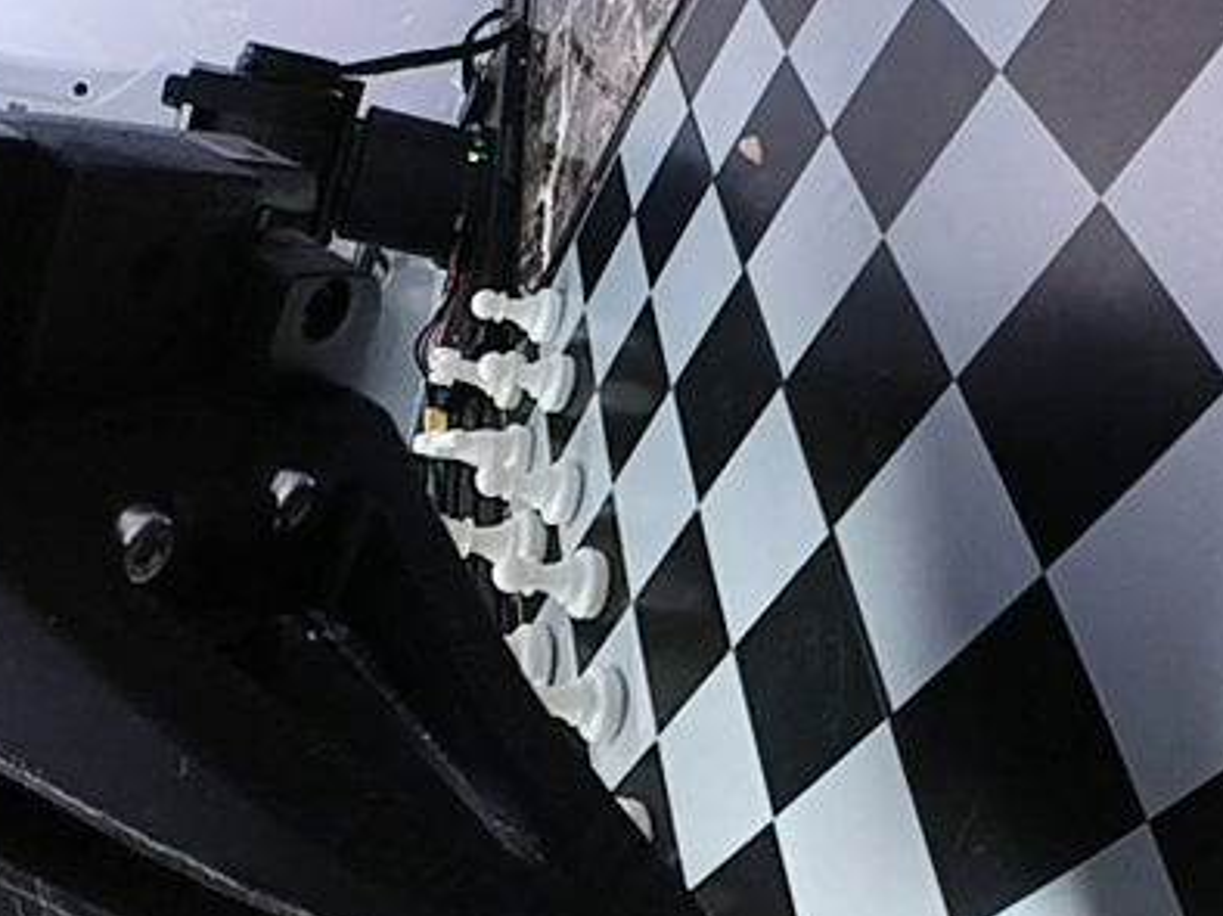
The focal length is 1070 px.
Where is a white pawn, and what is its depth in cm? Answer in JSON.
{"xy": [572, 585], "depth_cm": 22.9}
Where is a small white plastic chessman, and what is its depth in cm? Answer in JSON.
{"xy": [538, 315], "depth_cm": 29.1}
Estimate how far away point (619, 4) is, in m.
0.353
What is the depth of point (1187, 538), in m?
0.100
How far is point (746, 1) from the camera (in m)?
0.213
